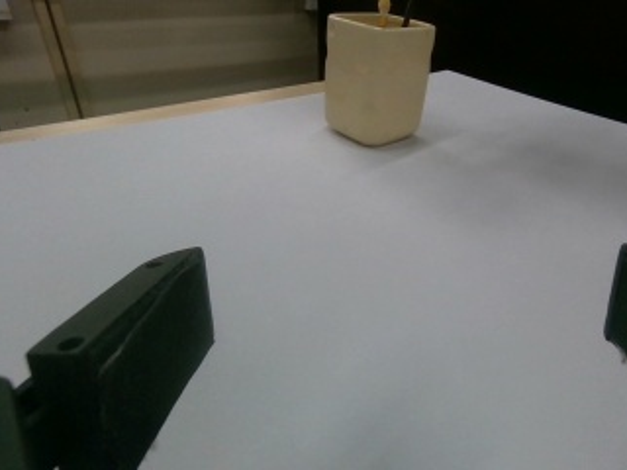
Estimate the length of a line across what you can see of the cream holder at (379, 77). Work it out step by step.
True span ≈ 10.0 cm
Opposite edges: (324, 73), (428, 73)
Apparent span = 428 - 324 = 104 px
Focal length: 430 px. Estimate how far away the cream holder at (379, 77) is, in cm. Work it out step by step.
Depth = focal length × true span / apparent span = 430 × 10.0 / 104 = 41.3 cm
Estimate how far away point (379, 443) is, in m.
0.171
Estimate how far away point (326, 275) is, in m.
0.255
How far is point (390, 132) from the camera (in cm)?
41.9
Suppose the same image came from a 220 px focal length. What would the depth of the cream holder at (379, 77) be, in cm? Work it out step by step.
Depth = focal length × true span / apparent span = 220 × 10.0 / 104 = 21.2 cm
